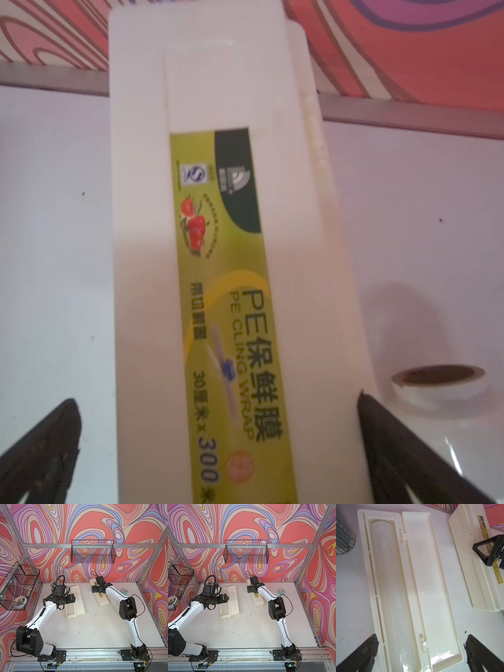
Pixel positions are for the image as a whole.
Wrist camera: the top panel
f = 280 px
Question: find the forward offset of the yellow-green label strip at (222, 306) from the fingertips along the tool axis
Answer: Counting only the direction the gripper points, the yellow-green label strip at (222, 306) is ahead of the jaw tips by 12 mm.

